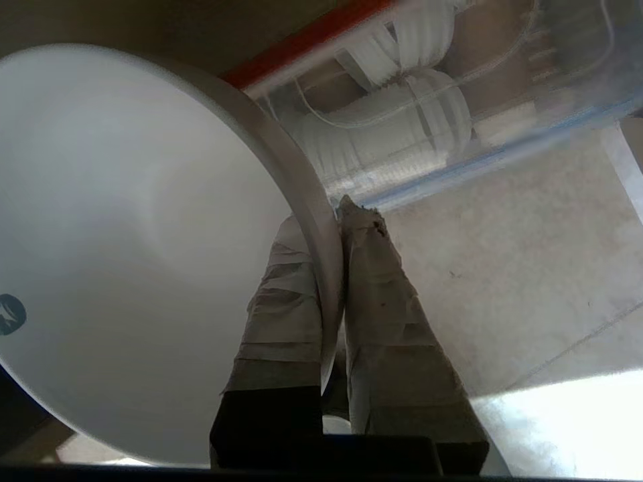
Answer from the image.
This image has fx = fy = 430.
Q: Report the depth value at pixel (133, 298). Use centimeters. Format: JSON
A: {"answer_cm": 12.8}
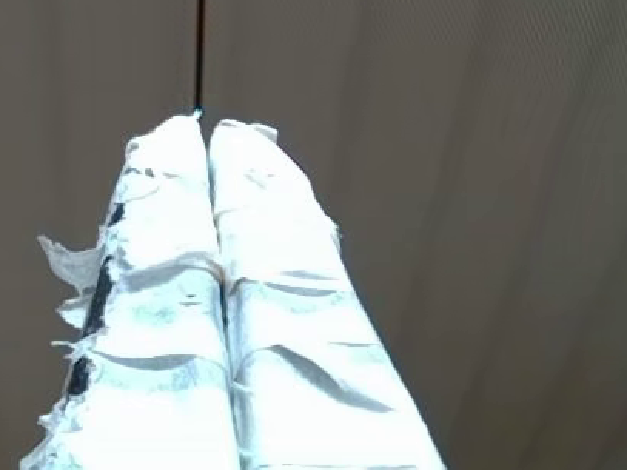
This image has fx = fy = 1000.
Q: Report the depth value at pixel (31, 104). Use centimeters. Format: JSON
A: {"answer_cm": 36.0}
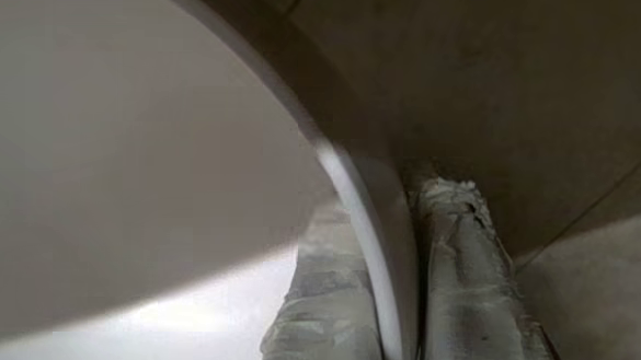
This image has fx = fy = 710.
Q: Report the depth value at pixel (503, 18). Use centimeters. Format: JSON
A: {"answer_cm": 62.9}
